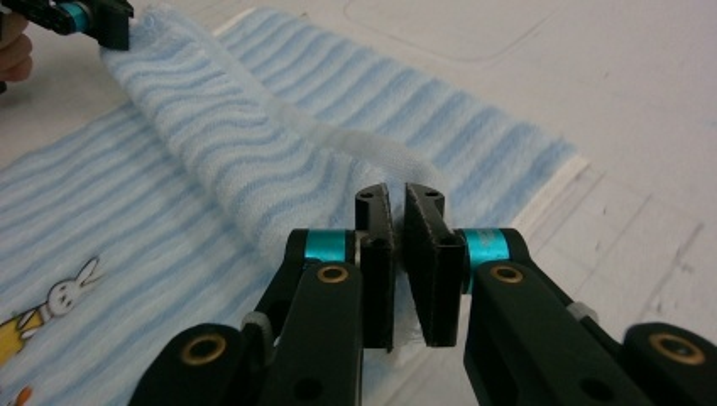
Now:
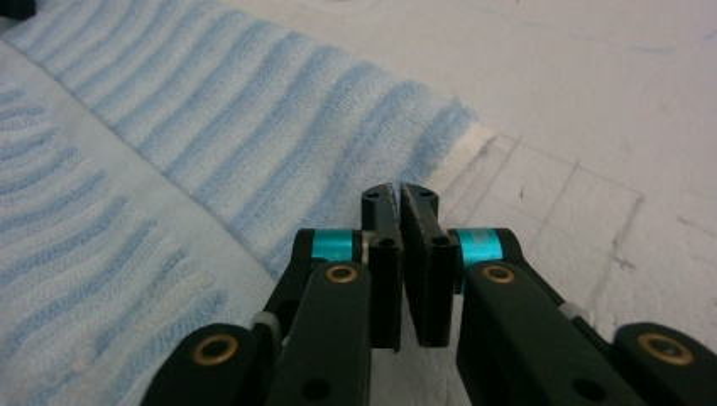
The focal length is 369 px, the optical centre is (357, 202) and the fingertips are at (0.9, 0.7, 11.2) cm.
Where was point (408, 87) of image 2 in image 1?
[525, 126]
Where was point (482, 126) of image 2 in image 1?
[580, 157]
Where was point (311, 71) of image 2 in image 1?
[452, 107]
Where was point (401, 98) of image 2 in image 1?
[521, 134]
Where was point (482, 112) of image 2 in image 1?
[580, 148]
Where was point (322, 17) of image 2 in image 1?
[448, 70]
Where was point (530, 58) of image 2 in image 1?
[615, 117]
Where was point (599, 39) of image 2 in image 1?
[673, 110]
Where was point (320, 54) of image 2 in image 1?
[458, 96]
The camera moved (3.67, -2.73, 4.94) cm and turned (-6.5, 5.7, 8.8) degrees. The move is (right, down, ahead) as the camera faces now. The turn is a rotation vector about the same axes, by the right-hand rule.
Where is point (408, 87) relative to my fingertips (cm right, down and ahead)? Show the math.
Match in image 1: (525, 126)
Lens distortion: small
Without the rotation = (525, 126) rotated by (6.5, -5.7, -8.8) degrees = (471, 63)
Shift in x = 471 - 408 = 63 px
Pixels from centre = 471 - 357 = 114 px
Depth = (focal length × move right - pixels from centre × move ahead) / shift = (369 × 3.67 - 114 × 4.94) / 63 = (1354.23 - 563.16) / 63 = 791.07 / 63 = 12.6 cm
Right of the camera = (x - centre x) × depth / focal length = (408 - 357) × 12.6 / 369 = 1.7 cm
Down from the camera = (y - centre y) × depth / focal length = (87 - 202) × 12.6 / 369 = -3.9 cm
Offset = (right, down, depth) - fingertips = (1.7, -3.9, 12.6) - (0.9, 0.7, 11.2) = (0.8, -4.6, 1.4) cm
Between the fingers? no
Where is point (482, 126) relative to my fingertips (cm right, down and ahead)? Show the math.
Match in image 1: (580, 157)
Lens distortion: small
Without the rotation = (580, 157) rotated by (6.5, -5.7, -8.8) degrees = (525, 87)
Shift in x = 525 - 482 = 43 px
Pixels from centre = 525 - 357 = 168 px
Depth = (focal length × move right - pixels from centre × move ahead) / shift = (369 × 3.67 - 168 × 4.94) / 43 = (1354.23 - 829.92) / 43 = 524.31 / 43 = 12.2 cm
Right of the camera = (x - centre x) × depth / focal length = (482 - 357) × 12.2 / 369 = 4.1 cm
Down from the camera = (y - centre y) × depth / focal length = (126 - 202) × 12.2 / 369 = -2.5 cm
Offset = (right, down, depth) - fingertips = (4.1, -2.5, 12.2) - (0.9, 0.7, 11.2) = (3.2, -3.2, 1.0) cm
Between the fingers? no
